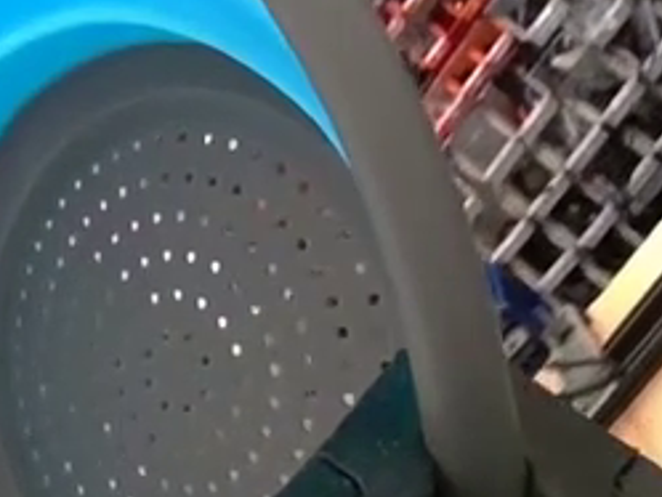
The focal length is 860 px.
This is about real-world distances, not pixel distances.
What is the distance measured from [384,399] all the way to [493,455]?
0.049 feet

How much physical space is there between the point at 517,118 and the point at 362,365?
228.9 centimetres

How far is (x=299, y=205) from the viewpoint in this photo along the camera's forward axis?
0.486 ft

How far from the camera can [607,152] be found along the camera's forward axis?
7.612 ft

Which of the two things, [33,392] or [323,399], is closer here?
[323,399]

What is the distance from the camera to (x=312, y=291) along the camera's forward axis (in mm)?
147

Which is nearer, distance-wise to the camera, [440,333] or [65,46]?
[440,333]

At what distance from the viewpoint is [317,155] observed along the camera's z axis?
0.145m

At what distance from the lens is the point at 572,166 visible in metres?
2.311

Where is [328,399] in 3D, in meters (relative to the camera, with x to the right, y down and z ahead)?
(0.000, 0.026, 0.146)

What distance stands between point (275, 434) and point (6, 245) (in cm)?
7.5

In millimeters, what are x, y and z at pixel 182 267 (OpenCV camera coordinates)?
(-27, 3, 161)

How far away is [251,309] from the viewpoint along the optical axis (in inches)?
6.07

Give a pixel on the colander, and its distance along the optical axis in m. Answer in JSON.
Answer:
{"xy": [35, 208], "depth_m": 0.180}

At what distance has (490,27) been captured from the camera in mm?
2261

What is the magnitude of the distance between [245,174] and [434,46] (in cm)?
225.0

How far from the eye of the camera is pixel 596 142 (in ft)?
7.507

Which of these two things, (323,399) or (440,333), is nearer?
(440,333)
